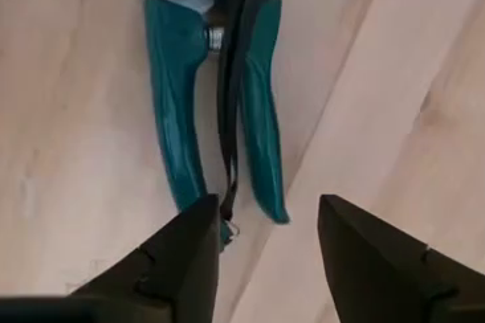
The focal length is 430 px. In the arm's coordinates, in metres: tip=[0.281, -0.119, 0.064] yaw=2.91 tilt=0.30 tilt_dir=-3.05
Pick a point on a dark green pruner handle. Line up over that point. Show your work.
Dark green pruner handle: pixel (257, 94)
Where the gripper would land: (210, 148)
Error right in the image ≈ 0.015 m
Error up in the image ≈ 0.023 m
Image right, in the arm's axes = (cos(yaw), sin(yaw)) = (cos(2.91), sin(2.91)) = (-0.973, 0.230)
Image up, in the arm's axes = (-sin(yaw), cos(yaw)) = (-0.230, -0.973)
Move = error right · image right + error up · image up = 0.015 · (-0.973, 0.230) + 0.023 · (-0.230, -0.973) = (-0.020, -0.019) m
Target = tip + move = (0.281, -0.119) + (-0.020, -0.019) = (0.261, -0.138) m
Distance to move = √((-0.020)² + (-0.019)²) = 0.028 m
Already lined up (within 0.02 m)? 0.028 ≥ 0.02, so no
